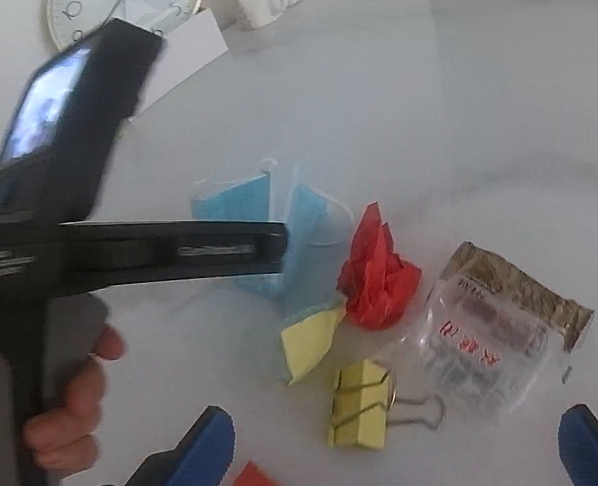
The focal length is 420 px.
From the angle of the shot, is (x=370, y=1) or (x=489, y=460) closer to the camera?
(x=489, y=460)

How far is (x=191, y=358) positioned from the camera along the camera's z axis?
0.993 feet

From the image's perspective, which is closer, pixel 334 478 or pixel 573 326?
pixel 573 326

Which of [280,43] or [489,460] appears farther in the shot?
[280,43]

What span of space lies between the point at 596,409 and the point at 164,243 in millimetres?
239

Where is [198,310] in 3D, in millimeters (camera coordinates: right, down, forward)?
(-82, 51, 327)

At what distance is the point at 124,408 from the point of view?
29.8 centimetres

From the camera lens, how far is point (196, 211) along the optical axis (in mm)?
276

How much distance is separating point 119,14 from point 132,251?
0.61 meters

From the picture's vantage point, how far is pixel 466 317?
0.757 feet

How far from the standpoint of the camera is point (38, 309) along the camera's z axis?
11.3cm

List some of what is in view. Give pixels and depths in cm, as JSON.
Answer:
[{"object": "yellow binder clip", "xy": [359, 406], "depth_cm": 21.8}]

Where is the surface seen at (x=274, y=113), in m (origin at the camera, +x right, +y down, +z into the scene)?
(-0.032, -0.146, 0.461)

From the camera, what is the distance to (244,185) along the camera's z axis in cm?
26.0

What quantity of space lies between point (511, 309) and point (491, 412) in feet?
0.20

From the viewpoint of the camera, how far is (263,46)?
60.1 cm

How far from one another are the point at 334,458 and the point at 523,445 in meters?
0.11

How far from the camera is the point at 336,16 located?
0.60 metres
